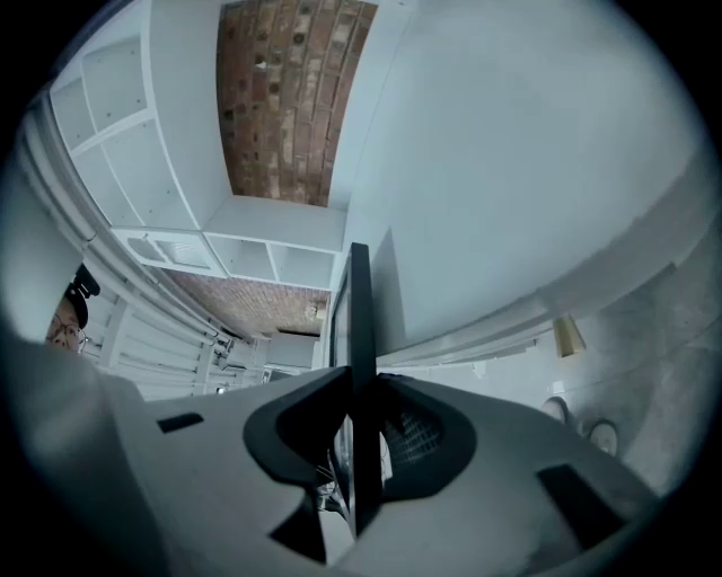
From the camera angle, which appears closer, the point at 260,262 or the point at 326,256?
the point at 260,262

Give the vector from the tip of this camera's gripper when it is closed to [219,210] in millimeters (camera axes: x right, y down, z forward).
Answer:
(-524, -331, 409)

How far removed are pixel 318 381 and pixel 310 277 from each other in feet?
2.416

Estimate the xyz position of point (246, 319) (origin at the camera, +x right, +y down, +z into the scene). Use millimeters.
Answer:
(-1611, 527, 2169)

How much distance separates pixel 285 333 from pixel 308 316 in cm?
129.7

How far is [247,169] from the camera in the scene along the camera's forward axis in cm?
56.2

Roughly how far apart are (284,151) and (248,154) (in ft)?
0.509

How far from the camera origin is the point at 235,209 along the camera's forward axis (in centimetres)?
53.6

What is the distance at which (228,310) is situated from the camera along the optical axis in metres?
1.908

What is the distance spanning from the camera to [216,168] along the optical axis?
429 millimetres

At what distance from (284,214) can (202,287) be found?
5.371 ft

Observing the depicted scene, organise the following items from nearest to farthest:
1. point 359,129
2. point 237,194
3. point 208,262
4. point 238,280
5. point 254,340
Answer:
point 359,129 → point 208,262 → point 237,194 → point 238,280 → point 254,340

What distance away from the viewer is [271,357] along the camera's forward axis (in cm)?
229.7

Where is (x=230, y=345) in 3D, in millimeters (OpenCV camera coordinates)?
(-2468, 1208, 2734)

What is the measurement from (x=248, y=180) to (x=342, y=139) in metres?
0.464

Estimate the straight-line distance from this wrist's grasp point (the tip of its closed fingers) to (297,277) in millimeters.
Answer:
722

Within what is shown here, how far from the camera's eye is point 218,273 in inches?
25.42

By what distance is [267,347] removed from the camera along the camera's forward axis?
294.9cm

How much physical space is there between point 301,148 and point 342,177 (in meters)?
0.202

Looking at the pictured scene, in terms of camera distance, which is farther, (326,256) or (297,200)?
(326,256)

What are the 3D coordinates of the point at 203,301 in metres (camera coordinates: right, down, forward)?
(-1.962, 0.236, 1.716)

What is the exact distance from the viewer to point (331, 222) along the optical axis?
61.7cm

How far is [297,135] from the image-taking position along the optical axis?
1.572 feet

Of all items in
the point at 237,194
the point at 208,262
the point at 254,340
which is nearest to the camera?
the point at 208,262

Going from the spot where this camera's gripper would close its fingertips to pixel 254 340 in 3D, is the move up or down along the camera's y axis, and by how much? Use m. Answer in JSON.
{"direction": "down", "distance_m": 1.210}

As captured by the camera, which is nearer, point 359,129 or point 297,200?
point 359,129
